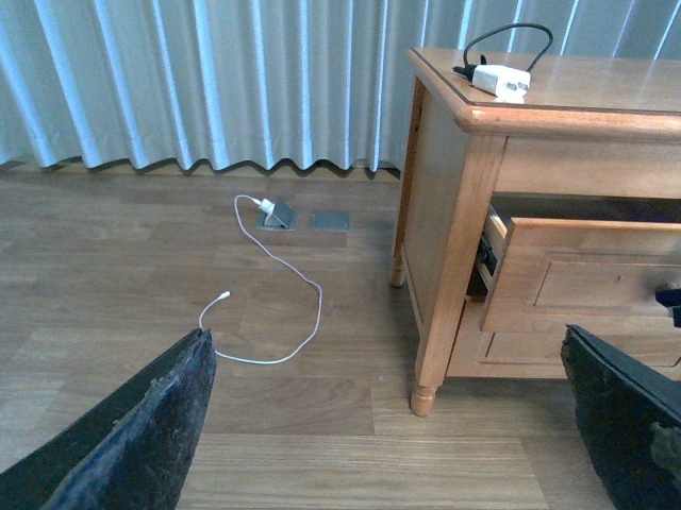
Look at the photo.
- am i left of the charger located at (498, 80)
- yes
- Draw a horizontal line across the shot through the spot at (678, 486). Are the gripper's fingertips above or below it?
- above
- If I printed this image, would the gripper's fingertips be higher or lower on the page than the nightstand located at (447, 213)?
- lower
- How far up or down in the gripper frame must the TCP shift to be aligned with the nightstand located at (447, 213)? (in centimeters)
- 13.4 cm down
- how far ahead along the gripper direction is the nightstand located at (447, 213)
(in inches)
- approx. 15.4 in
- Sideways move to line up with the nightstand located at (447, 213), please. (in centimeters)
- 12.0 cm to the right
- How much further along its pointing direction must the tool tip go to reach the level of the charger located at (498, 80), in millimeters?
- approx. 377 mm
